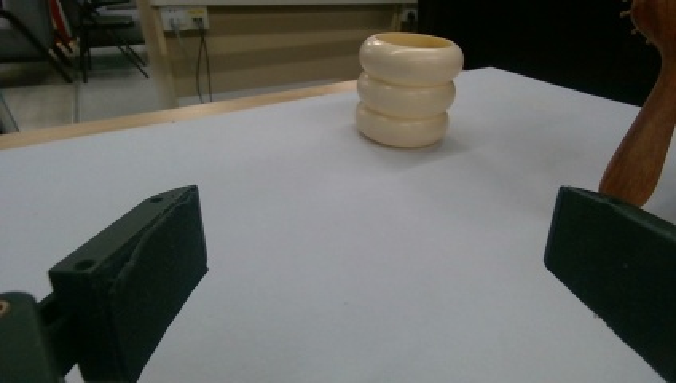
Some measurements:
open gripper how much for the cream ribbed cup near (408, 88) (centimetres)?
9.8 cm.
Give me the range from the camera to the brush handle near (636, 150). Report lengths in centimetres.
22.6 cm.
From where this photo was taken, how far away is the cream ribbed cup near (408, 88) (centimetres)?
33.0 cm.
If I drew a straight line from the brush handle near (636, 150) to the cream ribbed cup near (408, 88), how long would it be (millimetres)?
181 mm.
